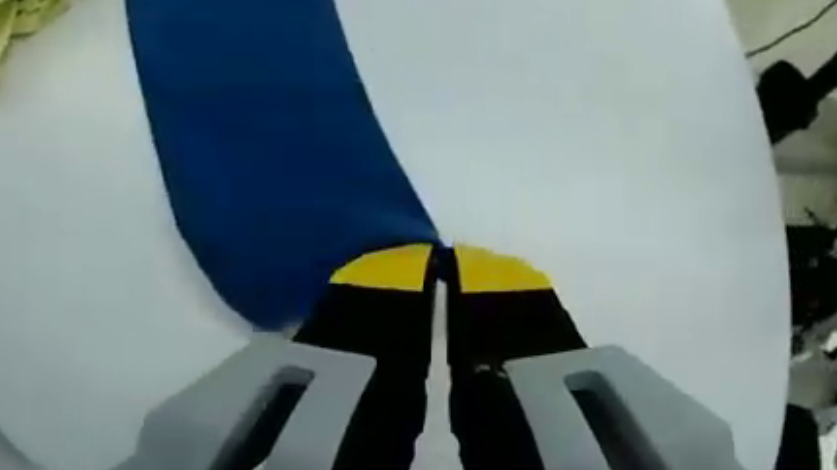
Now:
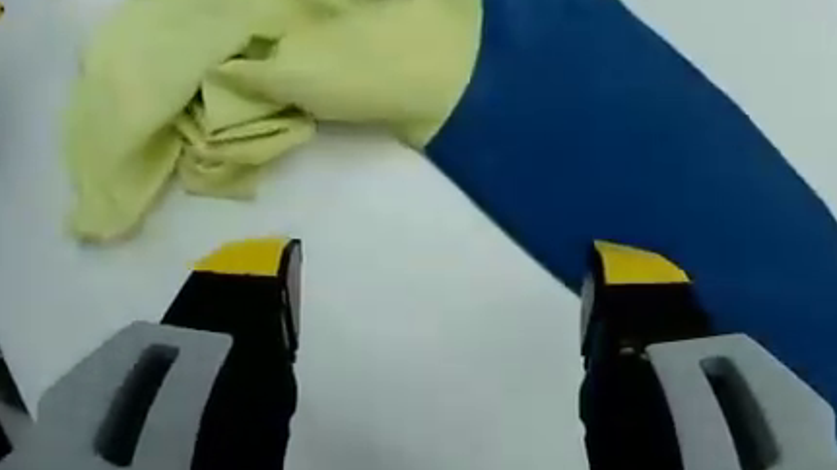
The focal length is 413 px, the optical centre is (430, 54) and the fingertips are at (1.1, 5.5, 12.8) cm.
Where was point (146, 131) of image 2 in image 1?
out of view
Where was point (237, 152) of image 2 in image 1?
out of view
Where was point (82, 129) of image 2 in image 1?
out of view
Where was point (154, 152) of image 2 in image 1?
[0, 15]
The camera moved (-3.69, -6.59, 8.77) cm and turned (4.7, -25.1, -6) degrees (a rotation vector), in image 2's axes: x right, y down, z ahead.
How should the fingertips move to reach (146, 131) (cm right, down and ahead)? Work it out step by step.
In image 1: out of view, so can't triangulate
Depth by eye: about 15.4 cm
Right of the camera: about -13.0 cm
Down from the camera: about 3.5 cm
From the fingertips = (right, down, depth) - fingertips = (-13.0, 3.5, 15.4) - (1.1, 5.5, 12.8) = (-14.1, -2.0, 2.6) cm
Between the fingers? no
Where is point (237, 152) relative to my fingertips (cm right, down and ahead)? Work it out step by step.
In image 1: out of view, so can't triangulate
Depth by eye: about 16.3 cm
Right of the camera: about -8.4 cm
Down from the camera: about 4.3 cm
From the fingertips = (right, down, depth) - fingertips = (-8.4, 4.3, 16.3) - (1.1, 5.5, 12.8) = (-9.5, -1.2, 3.5) cm
Between the fingers? no
